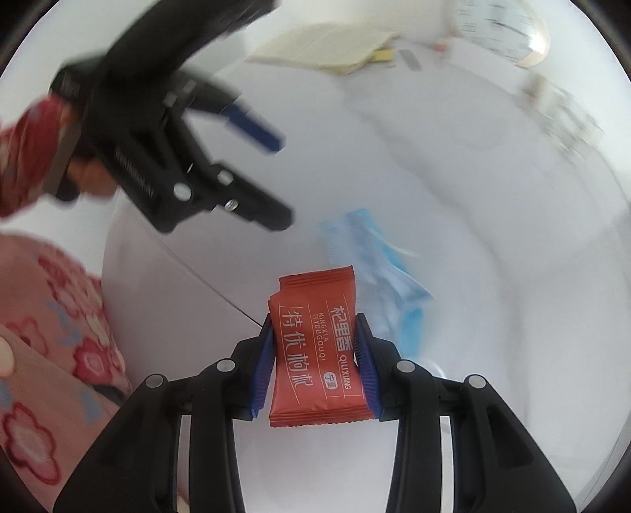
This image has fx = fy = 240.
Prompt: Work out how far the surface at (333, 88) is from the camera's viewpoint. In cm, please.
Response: 38.1 cm.

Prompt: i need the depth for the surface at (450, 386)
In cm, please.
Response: 7.0 cm.

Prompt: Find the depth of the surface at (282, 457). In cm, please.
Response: 18.4 cm.

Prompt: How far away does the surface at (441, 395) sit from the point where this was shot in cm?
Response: 6.6 cm.

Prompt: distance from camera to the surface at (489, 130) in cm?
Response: 31.2 cm.

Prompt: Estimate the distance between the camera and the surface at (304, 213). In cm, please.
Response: 27.9 cm.

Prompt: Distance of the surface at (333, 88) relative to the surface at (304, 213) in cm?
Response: 29.6 cm.

